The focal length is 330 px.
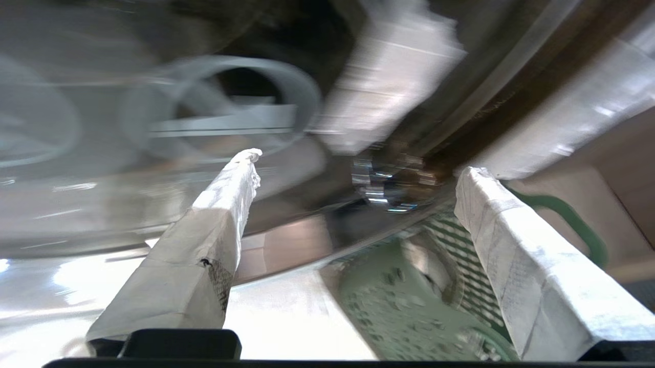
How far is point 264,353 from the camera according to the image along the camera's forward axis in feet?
1.924

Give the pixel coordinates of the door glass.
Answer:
(154, 112)

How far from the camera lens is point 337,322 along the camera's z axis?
0.658 metres

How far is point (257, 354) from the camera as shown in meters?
0.581
